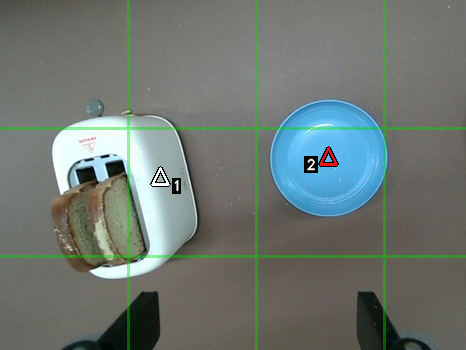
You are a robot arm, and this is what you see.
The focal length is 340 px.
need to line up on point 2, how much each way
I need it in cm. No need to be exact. 9 right, 5 up
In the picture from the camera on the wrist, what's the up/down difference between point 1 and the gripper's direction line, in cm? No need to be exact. 3 up
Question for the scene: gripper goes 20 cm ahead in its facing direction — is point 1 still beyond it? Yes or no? yes
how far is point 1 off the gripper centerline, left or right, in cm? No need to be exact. 16 left
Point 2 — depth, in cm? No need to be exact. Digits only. 59
